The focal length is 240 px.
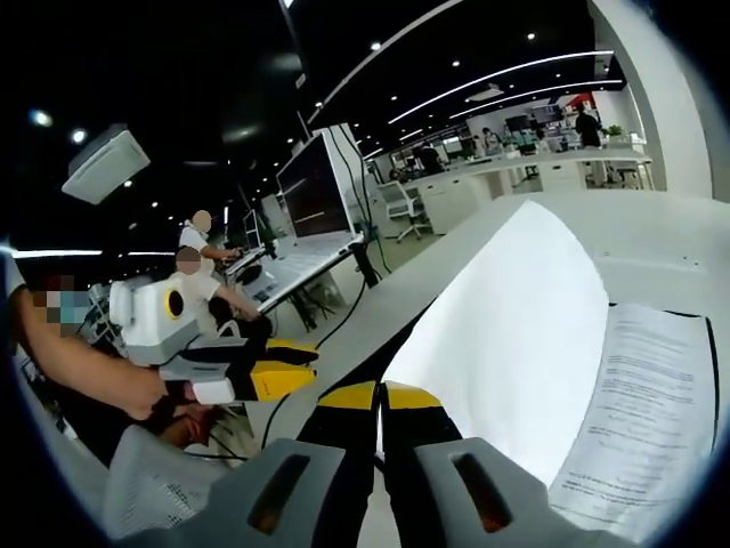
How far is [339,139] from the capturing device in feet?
13.221

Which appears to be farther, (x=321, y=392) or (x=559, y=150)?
(x=559, y=150)

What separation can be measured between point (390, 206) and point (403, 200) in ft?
0.880

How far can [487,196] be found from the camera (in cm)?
248.9

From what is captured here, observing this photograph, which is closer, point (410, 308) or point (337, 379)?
point (337, 379)

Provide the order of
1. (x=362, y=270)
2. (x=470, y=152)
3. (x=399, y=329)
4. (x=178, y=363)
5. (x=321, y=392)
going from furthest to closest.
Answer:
(x=470, y=152), (x=362, y=270), (x=399, y=329), (x=321, y=392), (x=178, y=363)

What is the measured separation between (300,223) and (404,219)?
274.4cm

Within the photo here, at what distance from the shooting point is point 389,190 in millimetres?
3152

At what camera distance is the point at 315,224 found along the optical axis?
1.936 feet

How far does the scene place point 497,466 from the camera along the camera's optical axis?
0.043 meters

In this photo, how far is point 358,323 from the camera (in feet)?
1.496

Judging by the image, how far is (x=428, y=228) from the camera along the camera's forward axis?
10.877 feet

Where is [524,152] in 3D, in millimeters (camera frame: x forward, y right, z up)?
(4134, 3372, 2868)

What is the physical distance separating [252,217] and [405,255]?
1.886 m

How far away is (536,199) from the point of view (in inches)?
28.22

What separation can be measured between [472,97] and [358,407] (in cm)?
672.0

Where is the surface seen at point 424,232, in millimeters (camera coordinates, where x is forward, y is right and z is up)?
(3327, 706, 664)

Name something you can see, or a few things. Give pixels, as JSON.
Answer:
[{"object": "page", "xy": [513, 321]}]
